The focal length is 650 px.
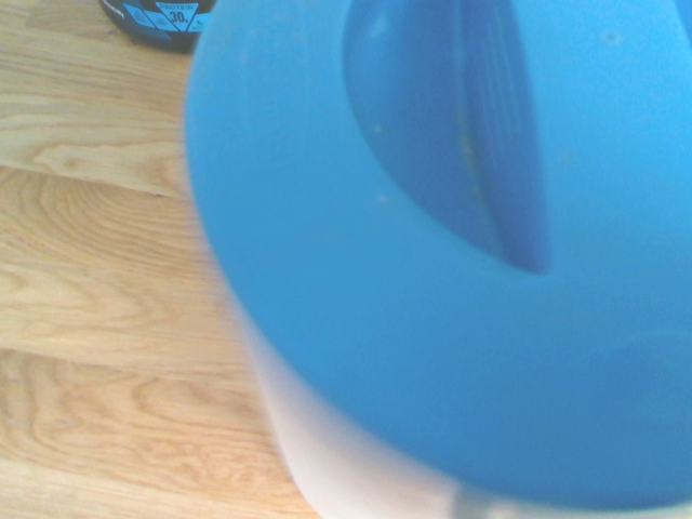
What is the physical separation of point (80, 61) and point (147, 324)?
0.156 metres

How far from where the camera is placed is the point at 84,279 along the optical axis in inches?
11.87

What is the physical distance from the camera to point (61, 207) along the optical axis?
0.316 meters

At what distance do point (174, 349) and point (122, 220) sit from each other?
71mm

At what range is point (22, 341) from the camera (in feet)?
0.945

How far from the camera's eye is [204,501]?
0.266m

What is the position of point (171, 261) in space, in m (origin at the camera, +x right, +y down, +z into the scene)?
(-0.082, 0.004, 0.308)

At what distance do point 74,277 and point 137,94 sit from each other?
10.5 centimetres

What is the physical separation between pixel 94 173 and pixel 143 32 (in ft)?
0.262

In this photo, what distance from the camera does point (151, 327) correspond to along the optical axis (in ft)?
0.965

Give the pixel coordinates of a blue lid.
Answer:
(454,248)

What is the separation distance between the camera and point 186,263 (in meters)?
0.308

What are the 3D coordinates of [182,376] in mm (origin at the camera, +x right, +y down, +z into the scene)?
(-72, 54, 286)

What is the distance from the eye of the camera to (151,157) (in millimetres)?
331

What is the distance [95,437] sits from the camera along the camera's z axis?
0.273 meters
